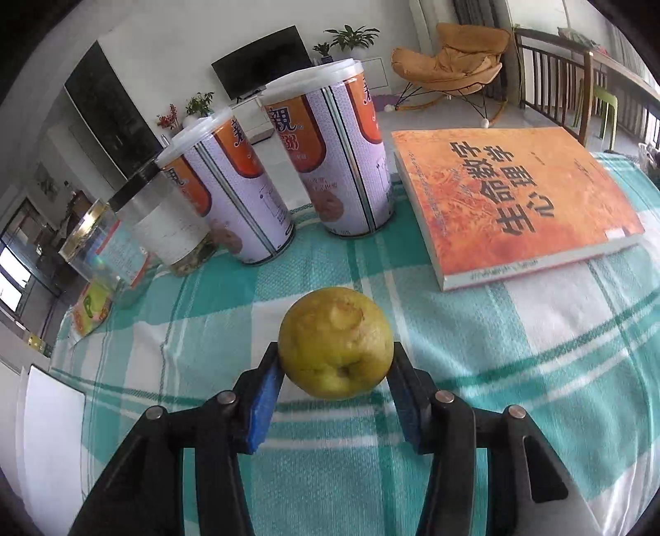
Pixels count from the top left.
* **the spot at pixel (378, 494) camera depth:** 9.1 cm
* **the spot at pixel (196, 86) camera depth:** 168.7 cm
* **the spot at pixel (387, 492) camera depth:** 9.0 cm
